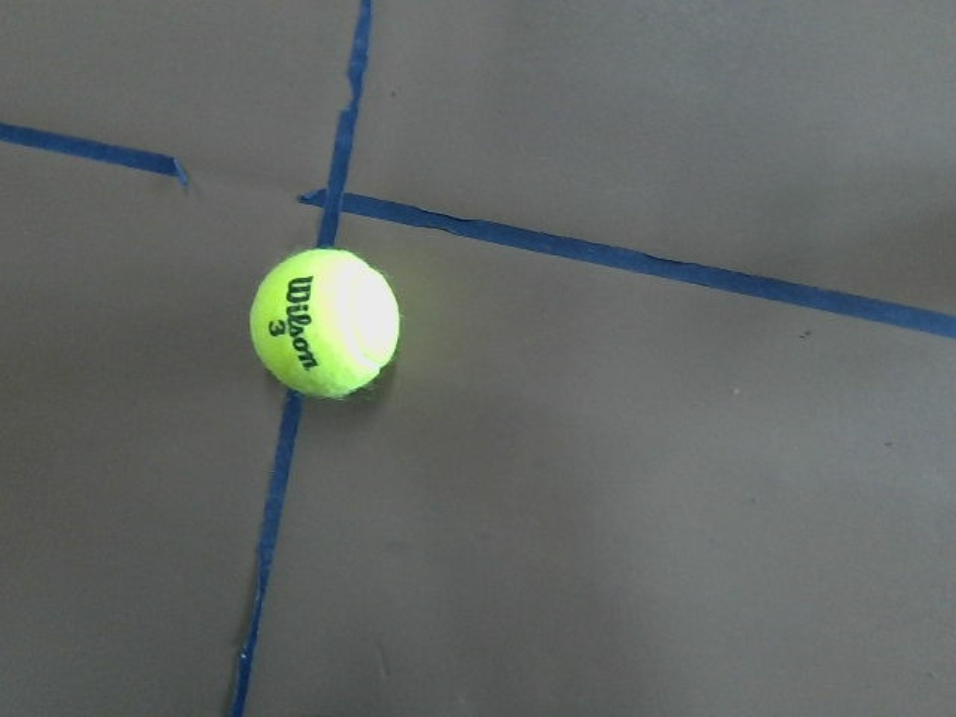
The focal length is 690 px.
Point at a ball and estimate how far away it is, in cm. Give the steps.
Location: (323, 317)
Opposite edges: (272, 269), (377, 374)
Size in the image = √((377 − 272)² + (374 − 269)²) = 148 px
Real size ≈ 6.7 cm
Distance = focal length × real size ÷ size in the image = 690 × 6.7 ÷ 148 = 31.2 cm
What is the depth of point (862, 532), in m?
0.332
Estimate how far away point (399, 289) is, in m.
0.355
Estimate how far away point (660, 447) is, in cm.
34.3
